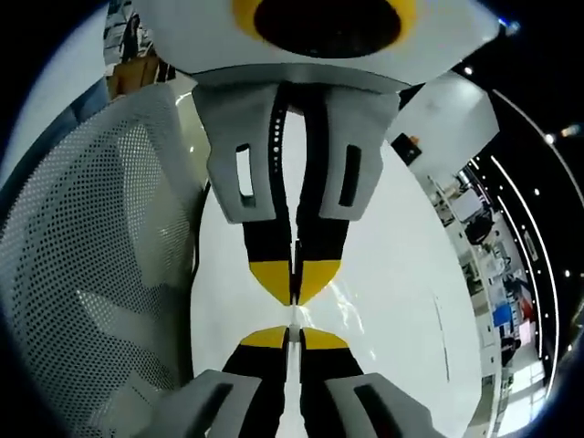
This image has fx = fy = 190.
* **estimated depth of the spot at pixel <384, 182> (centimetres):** 57
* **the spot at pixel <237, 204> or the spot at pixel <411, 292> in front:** spot at pixel <237, 204>
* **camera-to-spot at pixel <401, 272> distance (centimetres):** 37
